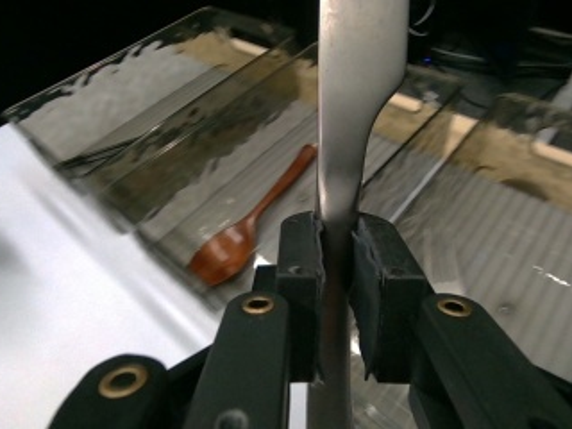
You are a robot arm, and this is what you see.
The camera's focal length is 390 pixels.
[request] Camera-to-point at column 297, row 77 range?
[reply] about 42.7 cm
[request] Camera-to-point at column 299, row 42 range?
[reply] about 40.8 cm
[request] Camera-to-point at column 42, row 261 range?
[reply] about 35.1 cm
